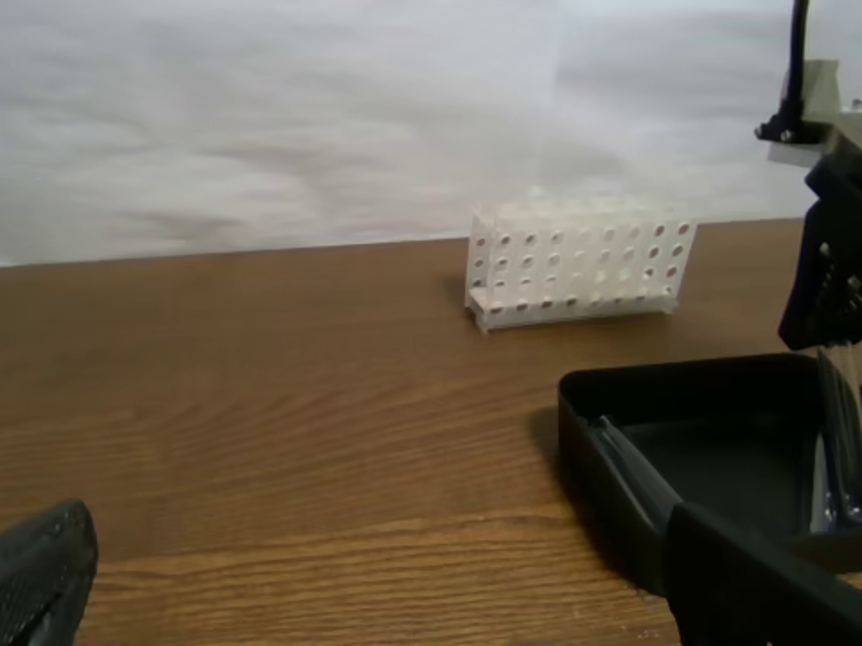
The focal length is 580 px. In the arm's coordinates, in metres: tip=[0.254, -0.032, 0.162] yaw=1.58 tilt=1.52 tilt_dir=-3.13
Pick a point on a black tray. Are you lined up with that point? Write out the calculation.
Black tray: pixel (722, 419)
Where the gripper would land, going straight down: below the image
Gap right in the image ≈ 0.213 m
Gap up in the image ≈ 0.248 m
Image right, in the arm's axes = (cos(yaw), sin(yaw)) = (cos(1.58), sin(1.58)) = (-0.009, 1.000)
Image up, in the arm's axes = (-sin(yaw), cos(yaw)) = (-1.000, -0.009)
Move = gap right × image right + gap up × image up = 0.213 × (-0.009, 1.000) + 0.248 × (-1.000, -0.009) = (-0.250, 0.211) m
Goal = tip + move = (0.254, -0.032) + (-0.250, 0.211) = (0.004, 0.179) m
Length of the move = √((-0.250)² + 0.211²) = 0.327 m
Lined up (within 0.02 m)? 0.327 ≥ 0.02, so no
